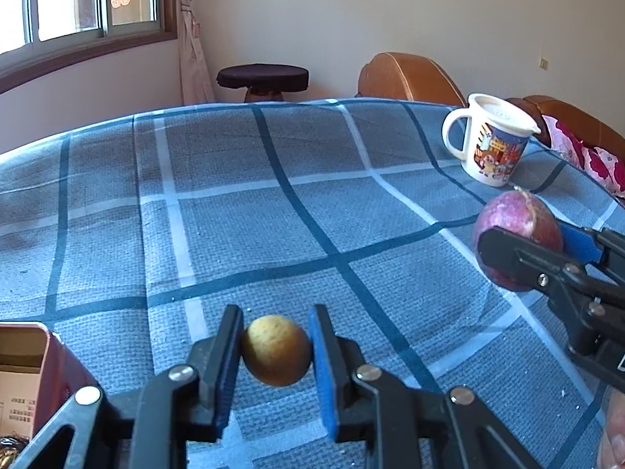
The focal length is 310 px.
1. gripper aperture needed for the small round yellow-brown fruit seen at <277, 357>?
1.1 inches.
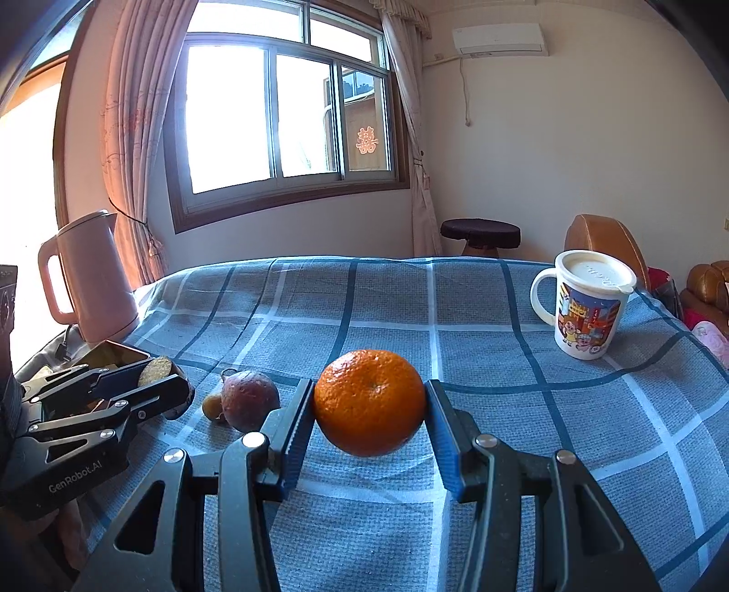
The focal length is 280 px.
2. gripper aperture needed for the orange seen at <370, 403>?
1.7 inches.
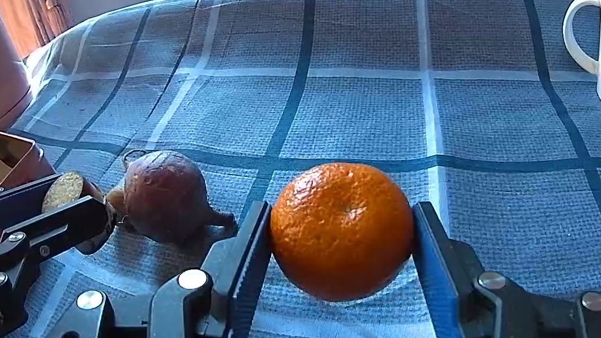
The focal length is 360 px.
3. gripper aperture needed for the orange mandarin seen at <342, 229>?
1.7 inches.
